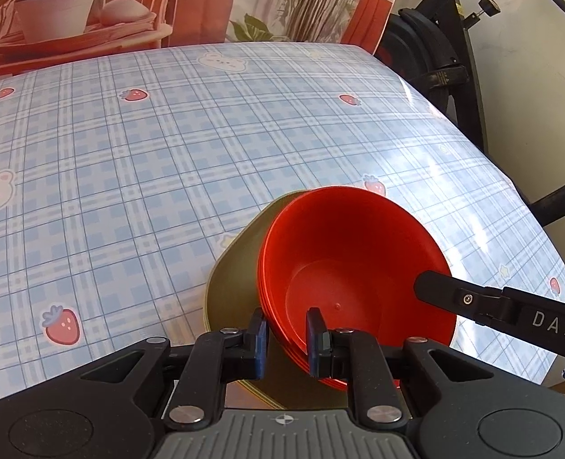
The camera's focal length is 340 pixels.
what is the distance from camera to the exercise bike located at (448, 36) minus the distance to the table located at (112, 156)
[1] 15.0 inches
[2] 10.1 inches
1
